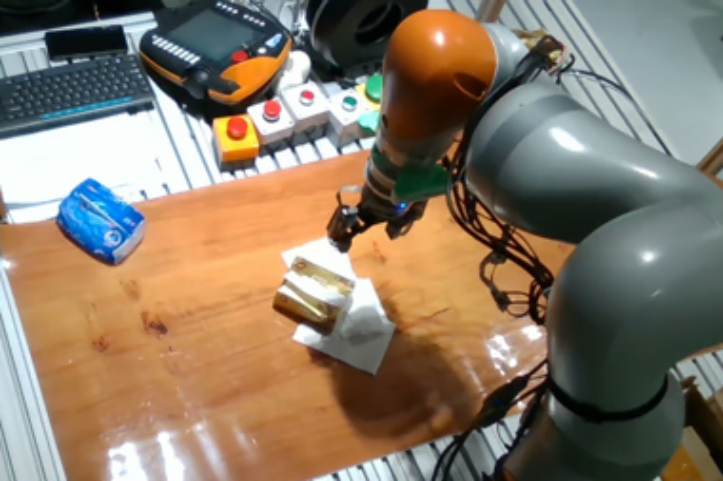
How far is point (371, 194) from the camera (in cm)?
120.3
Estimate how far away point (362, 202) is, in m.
1.235
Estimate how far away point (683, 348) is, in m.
0.722
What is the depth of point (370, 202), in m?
1.215
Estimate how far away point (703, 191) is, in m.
0.760
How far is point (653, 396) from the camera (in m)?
0.773
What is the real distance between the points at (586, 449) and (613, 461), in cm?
2.6
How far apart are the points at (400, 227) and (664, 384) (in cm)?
59.7
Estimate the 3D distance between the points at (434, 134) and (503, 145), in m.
0.187
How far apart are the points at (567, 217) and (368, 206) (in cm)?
41.6
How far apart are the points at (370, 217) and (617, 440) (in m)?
0.541
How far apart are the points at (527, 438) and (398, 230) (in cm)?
48.8
